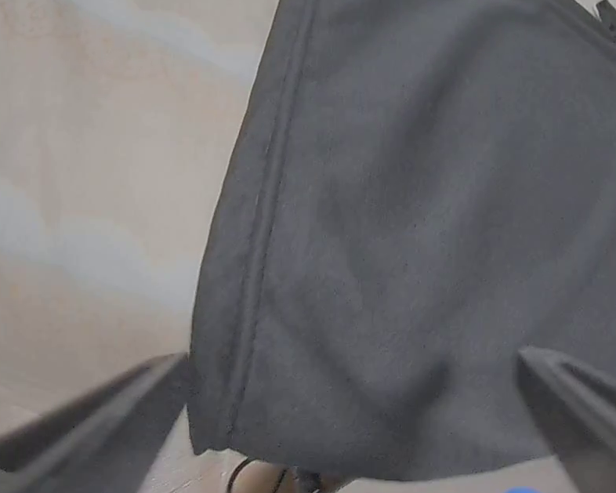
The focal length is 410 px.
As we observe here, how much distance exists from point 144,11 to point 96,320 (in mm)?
96

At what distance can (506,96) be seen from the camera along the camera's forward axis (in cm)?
20.1

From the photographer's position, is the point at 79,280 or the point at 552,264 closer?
the point at 79,280

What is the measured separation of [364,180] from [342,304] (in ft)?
0.144

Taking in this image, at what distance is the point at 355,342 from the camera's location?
0.128m

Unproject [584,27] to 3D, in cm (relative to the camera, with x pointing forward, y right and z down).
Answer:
(31.3, 28.0, -21.1)

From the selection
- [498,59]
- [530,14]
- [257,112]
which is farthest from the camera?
[530,14]

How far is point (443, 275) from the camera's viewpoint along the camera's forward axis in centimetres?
14.7

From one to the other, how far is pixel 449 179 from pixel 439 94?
44 mm

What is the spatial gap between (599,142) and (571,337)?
0.157 meters

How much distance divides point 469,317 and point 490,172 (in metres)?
0.070

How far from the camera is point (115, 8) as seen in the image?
0.110 m

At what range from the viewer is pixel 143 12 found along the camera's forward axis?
0.114 meters

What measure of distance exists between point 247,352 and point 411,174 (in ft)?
0.293

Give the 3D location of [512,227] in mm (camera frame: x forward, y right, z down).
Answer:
(173, 93, -6)

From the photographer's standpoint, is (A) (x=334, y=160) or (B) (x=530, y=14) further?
(B) (x=530, y=14)

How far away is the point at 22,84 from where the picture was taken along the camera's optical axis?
0.092 metres

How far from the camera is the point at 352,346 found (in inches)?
5.00

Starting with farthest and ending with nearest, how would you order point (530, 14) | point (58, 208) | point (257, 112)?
1. point (530, 14)
2. point (257, 112)
3. point (58, 208)

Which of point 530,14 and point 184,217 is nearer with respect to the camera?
point 184,217

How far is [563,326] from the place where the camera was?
0.567ft

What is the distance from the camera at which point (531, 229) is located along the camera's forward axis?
7.04 inches

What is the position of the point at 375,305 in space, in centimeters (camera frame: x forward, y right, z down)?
(13.2, 2.2, 1.9)
